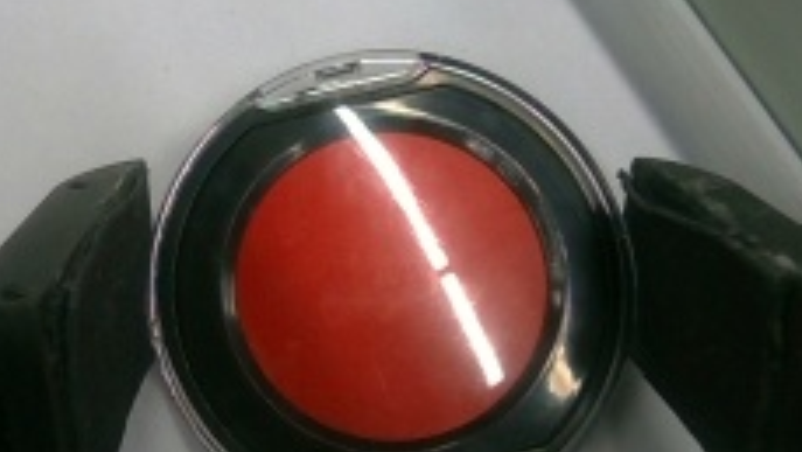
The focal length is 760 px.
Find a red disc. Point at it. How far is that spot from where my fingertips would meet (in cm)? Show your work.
Where the fingertips would meet: at (391, 275), depth ≈ 11.2 cm
Red disc: at (390, 285), depth ≈ 8.4 cm
Ahead = object depth − fingertip depth = 8.4 − 11.2 = -2.8 cm
Right of the fingertips ≈ -0.2 cm
Down from the fingertips ≈ 0.0 cm
Straight-line distance = √(ahead² + right² + down²) = √((-2.8)² + (-0.2)² + 0.0²) = 2.8 cm
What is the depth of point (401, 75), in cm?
9.0
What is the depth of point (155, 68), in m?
0.111
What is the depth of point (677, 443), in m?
0.098
